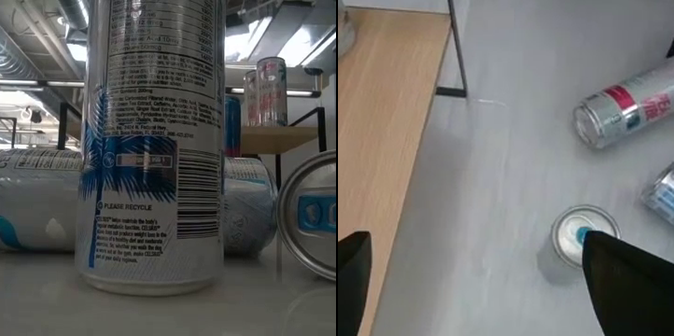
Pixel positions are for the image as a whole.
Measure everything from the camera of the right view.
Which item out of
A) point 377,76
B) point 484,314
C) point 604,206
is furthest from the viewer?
point 604,206

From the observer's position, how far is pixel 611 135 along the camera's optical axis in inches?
17.66

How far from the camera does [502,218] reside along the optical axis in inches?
18.07

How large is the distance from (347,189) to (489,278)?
0.20m

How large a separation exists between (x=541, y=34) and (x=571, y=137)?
5.98 inches

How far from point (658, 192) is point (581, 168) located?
3.41 inches

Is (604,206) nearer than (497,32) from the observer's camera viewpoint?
Yes

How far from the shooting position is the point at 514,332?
41.6 cm

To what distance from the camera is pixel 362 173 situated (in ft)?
1.04

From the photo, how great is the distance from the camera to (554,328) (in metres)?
0.42

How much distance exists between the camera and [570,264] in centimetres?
31.3

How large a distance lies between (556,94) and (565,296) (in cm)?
24.0

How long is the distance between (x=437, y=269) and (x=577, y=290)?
0.491 ft

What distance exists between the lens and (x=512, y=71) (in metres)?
0.53

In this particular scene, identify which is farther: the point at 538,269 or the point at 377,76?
the point at 538,269

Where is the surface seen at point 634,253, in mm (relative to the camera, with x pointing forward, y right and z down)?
(95, 28, 19)

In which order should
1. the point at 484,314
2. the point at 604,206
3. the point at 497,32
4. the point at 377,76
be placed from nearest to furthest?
the point at 377,76, the point at 484,314, the point at 604,206, the point at 497,32

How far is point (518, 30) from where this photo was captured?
0.55 meters

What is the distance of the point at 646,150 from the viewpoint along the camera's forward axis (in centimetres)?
49.1

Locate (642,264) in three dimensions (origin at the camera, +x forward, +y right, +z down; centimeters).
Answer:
(8.8, 2.8, 2.0)

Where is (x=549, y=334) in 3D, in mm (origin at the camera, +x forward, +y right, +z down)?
(417, 43, 169)

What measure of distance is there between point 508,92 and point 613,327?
0.44 m

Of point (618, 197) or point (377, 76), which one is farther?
point (618, 197)
